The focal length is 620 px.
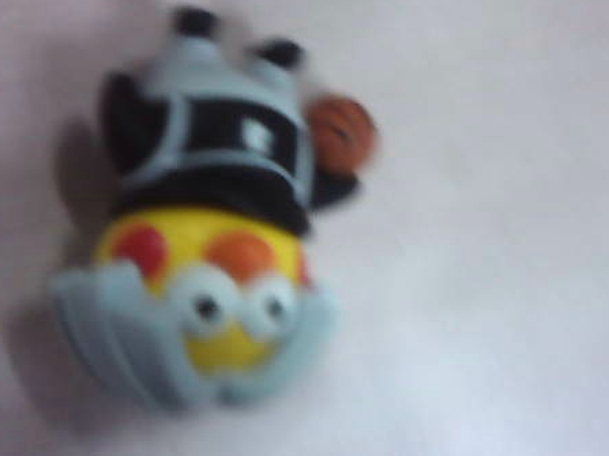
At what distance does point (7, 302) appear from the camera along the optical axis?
110 mm

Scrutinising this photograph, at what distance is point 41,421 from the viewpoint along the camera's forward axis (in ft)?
0.37

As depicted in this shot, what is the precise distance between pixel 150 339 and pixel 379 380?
5.8 centimetres

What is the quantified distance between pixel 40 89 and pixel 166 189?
0.123ft

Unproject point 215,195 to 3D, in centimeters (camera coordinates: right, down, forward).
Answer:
(-1.3, -0.5, 8.9)

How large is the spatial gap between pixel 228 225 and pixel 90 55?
0.150ft

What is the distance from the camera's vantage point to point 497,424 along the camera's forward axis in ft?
0.43

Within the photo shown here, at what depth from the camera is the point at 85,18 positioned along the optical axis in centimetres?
11.1

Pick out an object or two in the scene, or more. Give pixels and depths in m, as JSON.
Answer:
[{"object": "doll", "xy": [214, 260], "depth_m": 0.086}]

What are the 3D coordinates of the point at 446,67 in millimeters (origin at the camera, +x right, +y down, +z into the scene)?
(29, -33, 125)

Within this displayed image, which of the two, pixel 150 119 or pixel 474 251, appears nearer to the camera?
pixel 150 119

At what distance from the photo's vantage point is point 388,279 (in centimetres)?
12.5

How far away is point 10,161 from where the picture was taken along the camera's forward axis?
10.9 cm

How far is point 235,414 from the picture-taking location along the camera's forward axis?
0.393 feet

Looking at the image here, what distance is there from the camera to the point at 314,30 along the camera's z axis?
0.390 ft

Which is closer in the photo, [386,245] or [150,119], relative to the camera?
[150,119]

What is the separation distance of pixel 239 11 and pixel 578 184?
8.0 cm

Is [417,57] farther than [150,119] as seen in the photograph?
Yes
